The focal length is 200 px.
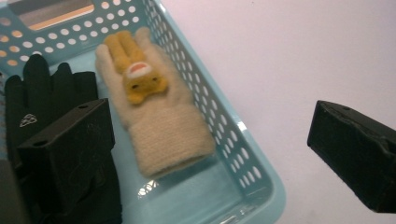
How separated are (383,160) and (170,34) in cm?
19.0

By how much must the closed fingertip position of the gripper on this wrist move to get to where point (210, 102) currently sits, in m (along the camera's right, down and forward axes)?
(0.001, -0.010, 0.059)

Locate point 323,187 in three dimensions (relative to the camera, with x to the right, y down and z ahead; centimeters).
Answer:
(12.4, 7.5, 19.8)

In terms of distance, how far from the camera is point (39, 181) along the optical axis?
2.36 inches

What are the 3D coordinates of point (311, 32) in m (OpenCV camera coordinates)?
(0.167, -0.118, 0.297)

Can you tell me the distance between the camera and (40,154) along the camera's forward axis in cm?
5.8

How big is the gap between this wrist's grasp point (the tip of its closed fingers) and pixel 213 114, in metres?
0.067

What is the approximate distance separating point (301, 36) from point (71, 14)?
34.1 cm

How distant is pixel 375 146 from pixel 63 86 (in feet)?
0.833

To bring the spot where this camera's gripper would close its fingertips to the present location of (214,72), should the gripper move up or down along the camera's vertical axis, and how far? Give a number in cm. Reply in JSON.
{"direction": "up", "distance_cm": 5.4}

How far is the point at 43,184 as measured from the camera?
0.060m

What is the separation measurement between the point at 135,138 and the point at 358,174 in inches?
6.14

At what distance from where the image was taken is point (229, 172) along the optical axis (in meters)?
0.201

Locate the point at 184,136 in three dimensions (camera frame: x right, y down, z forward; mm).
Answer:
(-12, 21, 181)

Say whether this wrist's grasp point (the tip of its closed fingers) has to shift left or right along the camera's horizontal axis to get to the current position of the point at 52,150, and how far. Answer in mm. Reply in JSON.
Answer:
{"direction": "left", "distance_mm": 53}

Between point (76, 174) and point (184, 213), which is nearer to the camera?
point (76, 174)

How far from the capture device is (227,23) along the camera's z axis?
30.7 cm

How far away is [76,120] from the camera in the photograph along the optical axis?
71mm

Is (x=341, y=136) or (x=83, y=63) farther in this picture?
(x=83, y=63)

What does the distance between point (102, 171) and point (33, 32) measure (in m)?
0.194

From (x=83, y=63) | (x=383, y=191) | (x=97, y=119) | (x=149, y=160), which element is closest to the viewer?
(x=383, y=191)

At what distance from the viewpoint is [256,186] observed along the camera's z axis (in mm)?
150

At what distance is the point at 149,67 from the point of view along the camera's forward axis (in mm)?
190

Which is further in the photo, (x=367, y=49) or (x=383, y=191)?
(x=367, y=49)

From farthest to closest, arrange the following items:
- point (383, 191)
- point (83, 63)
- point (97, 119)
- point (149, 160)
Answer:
point (83, 63) > point (149, 160) > point (97, 119) > point (383, 191)

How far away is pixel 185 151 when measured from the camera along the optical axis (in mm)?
175

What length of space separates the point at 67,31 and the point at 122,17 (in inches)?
2.73
